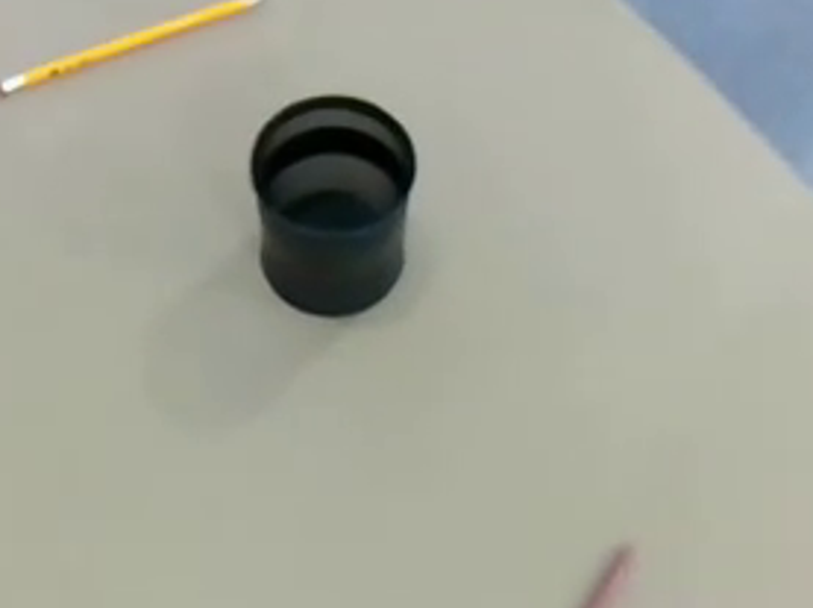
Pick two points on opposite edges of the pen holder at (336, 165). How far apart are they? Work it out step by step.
True size ≈ 11.9 cm
Opposite edges: (333, 98), (333, 315)
Size in pixels = 315 - 98 = 217 px
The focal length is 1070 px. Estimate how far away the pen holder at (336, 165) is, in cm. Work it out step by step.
Depth = focal length · true size / size in pixels = 1070 · 11.9 / 217 = 58.7 cm
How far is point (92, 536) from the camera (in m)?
0.562
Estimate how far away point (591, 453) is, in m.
0.568
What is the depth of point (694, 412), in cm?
57.3
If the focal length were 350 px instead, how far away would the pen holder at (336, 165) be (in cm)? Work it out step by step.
Depth = focal length · true size / size in pixels = 350 · 11.9 / 217 = 19.2 cm
